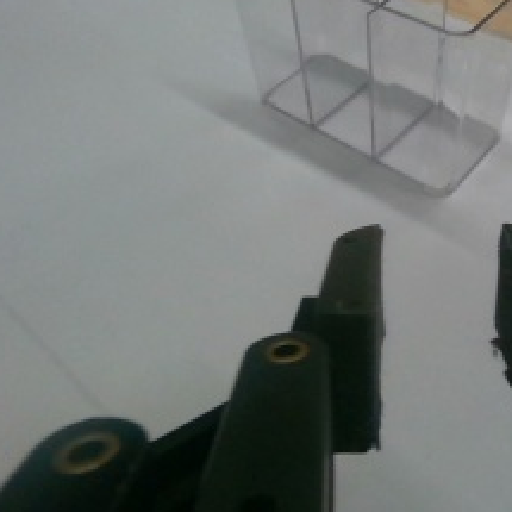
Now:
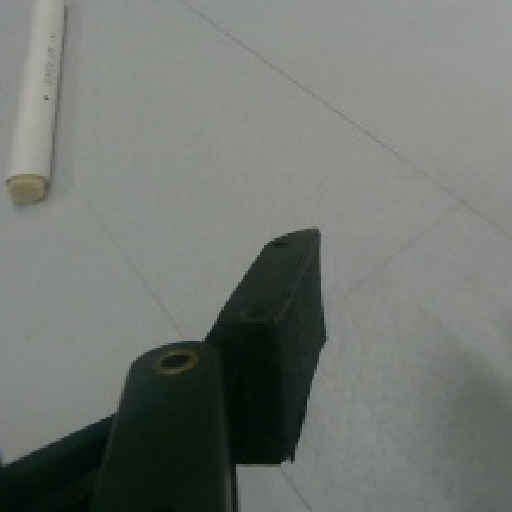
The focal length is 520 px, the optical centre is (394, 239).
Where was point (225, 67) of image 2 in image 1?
[35, 409]
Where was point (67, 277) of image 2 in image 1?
out of view
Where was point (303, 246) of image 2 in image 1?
on the gripper
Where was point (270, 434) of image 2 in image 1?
on the gripper
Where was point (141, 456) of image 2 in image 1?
on the gripper
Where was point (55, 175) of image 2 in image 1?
out of view
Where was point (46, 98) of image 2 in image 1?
out of view
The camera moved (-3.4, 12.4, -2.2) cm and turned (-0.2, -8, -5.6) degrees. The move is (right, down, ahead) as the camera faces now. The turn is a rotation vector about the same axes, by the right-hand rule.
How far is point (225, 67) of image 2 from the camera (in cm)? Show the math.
In image 1: (35, 409)
Lens distortion: small
With the camera's turn undone = (35, 409) rotated by (0.2, 8, 5.6) degrees = (121, 364)
Shift in y = 364 - 67 = 297 px
Pixels from centre = 364 - 239 = 125 px
Depth = (focal length * move down - pixels from centre * move ahead) / shift = (520 * 12.4 - 125 * (-2.2)) / 297 = (6448 - (-275)) / 297 = 6723 / 297 = 22.6 cm
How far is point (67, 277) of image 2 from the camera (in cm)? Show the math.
In image 1: out of view, so can't triangulate
Depth by eye ~ 16.1 cm
